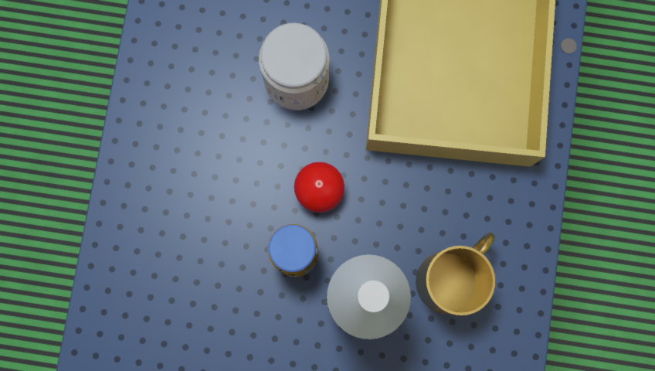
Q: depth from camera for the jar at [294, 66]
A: about 1016 mm
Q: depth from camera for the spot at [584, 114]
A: about 2077 mm
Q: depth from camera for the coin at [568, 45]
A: about 1144 mm
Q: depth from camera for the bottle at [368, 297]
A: about 788 mm
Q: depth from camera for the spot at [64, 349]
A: about 1085 mm
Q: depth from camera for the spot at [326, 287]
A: about 1098 mm
